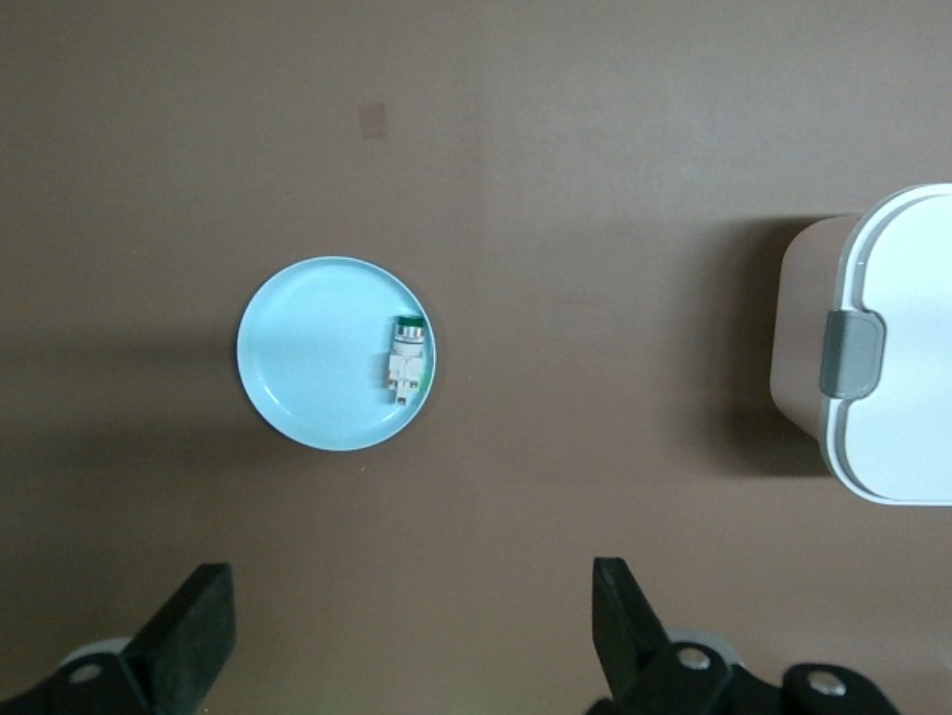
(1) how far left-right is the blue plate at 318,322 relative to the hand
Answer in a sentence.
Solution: With respect to the gripper tips, the lateral displacement of the blue plate at 318,322 is 12.0 centimeters to the left.
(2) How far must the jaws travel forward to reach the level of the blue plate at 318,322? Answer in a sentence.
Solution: Along the gripper's pointing direction, the blue plate at 318,322 lies ahead of the fingertips by 41.9 centimeters.
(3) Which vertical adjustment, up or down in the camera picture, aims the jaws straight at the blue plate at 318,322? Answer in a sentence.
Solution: Judging by the wrist camera, the tool tip reaches alignment with the blue plate at 318,322 by moving up.
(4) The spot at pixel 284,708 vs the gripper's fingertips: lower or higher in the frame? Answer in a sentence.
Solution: The spot at pixel 284,708 is lower in the frame.
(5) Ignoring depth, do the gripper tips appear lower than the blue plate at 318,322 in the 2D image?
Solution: Yes.
